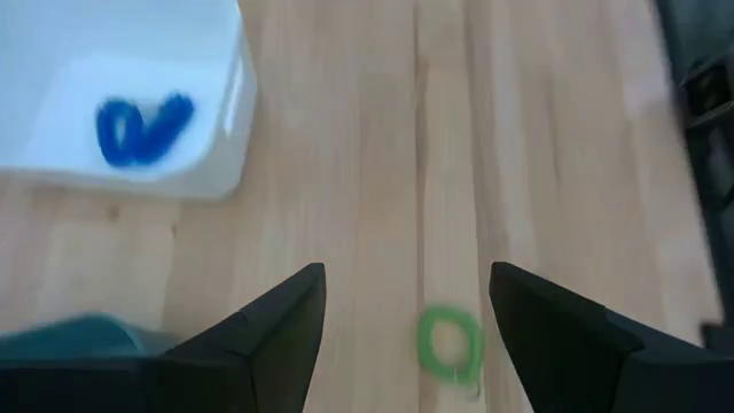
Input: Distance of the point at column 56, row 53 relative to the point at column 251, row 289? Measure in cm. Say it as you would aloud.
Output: Twenty-six centimetres
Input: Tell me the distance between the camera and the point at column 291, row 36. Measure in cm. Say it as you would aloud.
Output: Thirty-three centimetres
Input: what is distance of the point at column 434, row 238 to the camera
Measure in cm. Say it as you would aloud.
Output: Twenty-eight centimetres
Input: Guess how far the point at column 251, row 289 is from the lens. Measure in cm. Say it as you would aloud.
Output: Twenty-six centimetres
